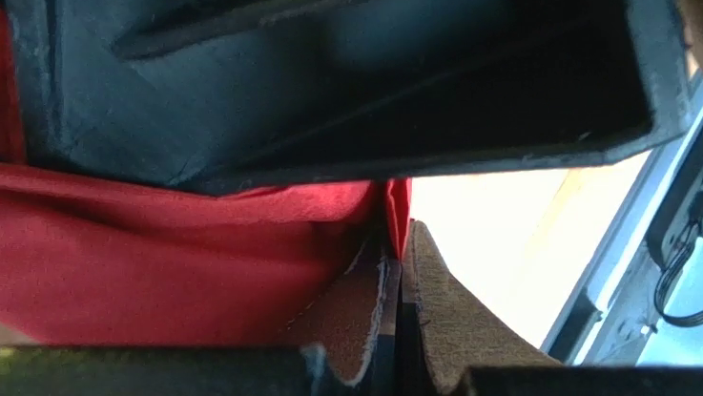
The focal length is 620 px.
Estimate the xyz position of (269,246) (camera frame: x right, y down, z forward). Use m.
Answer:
(-0.015, 0.009, 0.117)

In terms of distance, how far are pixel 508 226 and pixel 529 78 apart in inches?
6.01

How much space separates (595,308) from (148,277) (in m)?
0.261

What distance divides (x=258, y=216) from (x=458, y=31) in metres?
0.059

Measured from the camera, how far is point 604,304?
31.4cm

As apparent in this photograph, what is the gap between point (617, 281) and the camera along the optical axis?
0.316 meters

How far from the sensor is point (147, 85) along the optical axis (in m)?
0.068

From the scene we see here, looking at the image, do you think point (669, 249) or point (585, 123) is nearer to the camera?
point (585, 123)

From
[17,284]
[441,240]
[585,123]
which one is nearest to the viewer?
[585,123]

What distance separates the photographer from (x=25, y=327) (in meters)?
0.096

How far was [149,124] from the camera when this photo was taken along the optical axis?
0.074 m

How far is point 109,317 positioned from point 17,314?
0.013 meters

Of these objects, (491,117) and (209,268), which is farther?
(209,268)

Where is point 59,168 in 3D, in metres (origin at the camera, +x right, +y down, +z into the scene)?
(-0.036, -0.004, 0.079)

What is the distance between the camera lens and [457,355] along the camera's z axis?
0.238 ft

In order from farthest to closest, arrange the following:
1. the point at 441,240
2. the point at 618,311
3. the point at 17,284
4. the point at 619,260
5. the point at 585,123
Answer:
1. the point at 618,311
2. the point at 619,260
3. the point at 441,240
4. the point at 17,284
5. the point at 585,123

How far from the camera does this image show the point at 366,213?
5.04 inches

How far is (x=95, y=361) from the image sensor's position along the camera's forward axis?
0.035 meters

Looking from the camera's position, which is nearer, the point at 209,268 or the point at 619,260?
the point at 209,268

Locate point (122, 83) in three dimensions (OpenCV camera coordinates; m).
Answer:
(-0.025, -0.012, 0.068)

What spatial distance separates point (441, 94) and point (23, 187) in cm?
5.2

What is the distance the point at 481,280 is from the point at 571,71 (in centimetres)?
15.5

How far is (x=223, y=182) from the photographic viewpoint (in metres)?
0.081
